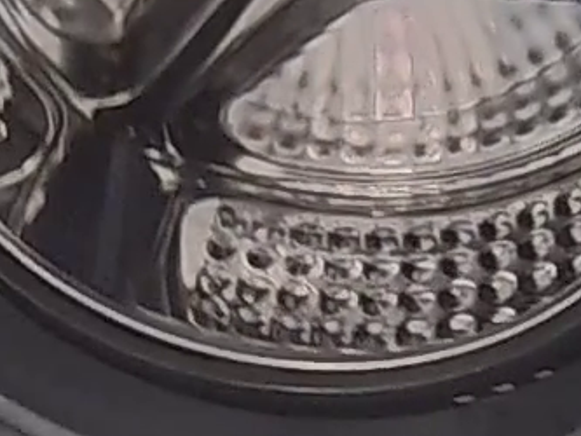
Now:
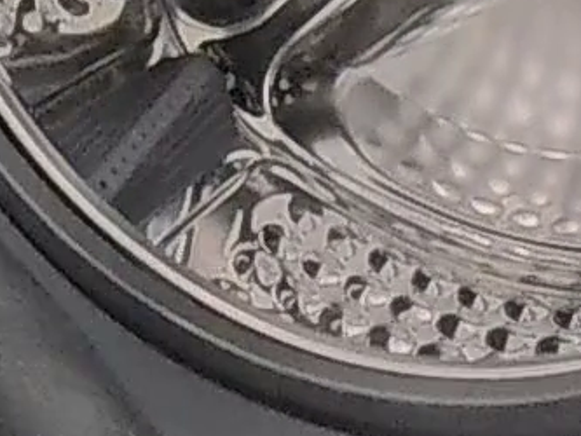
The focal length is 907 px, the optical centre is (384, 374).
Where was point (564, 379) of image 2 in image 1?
[493, 346]
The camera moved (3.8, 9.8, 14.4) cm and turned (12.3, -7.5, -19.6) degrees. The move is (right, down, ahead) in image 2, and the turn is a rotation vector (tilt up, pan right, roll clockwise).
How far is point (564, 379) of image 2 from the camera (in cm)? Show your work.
Match in image 1: (493, 346)
Lens distortion: small
With the camera's turn undone = (493, 346) rotated by (-12.3, 7.5, 19.6) degrees = (587, 602)
Disparity in y = 602 − 379 = 223 px
Pixels from centre = 602 − 374 = 228 px
Depth = (focal length × move down − pixels from centre × move ahead) / disparity = (907 × 9.8 − 228 × 14.4) / 223 = (8888.6 − 3283.2) / 223 = 5605.4 / 223 = 25.1 cm
